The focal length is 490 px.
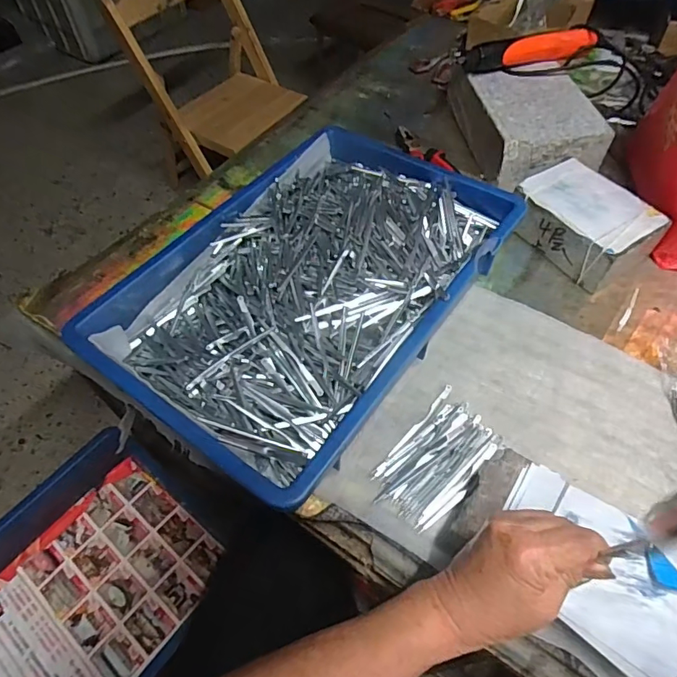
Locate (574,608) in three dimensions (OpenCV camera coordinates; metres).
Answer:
(0.166, 0.190, 0.347)

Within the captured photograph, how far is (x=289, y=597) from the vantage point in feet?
1.950

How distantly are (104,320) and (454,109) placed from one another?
1.934ft

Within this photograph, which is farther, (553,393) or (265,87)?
(265,87)

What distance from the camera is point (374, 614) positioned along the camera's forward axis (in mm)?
311

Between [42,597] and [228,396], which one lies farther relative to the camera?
[42,597]

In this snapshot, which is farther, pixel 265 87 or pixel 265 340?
pixel 265 87

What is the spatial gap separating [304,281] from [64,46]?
158.3 cm

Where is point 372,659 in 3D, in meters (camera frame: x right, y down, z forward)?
(0.020, 0.186, 0.287)

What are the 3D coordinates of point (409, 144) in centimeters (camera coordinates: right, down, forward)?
(10.1, -27.6, 70.1)

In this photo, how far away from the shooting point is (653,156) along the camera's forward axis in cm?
57.8

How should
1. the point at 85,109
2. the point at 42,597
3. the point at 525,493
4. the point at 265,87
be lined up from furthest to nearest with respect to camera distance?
the point at 85,109 → the point at 265,87 → the point at 42,597 → the point at 525,493

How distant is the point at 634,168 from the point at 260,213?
0.479 metres

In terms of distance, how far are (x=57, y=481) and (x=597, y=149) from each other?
809mm

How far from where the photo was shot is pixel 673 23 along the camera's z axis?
2.597 feet

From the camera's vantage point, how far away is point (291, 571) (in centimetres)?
60.1

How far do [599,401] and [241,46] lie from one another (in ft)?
3.712

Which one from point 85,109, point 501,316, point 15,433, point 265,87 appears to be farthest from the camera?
point 85,109

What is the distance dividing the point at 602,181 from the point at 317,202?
1.103ft

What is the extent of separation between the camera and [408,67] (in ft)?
2.721

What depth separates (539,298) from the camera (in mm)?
562

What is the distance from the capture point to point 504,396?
48.9 cm

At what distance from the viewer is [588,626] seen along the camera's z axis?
0.341m
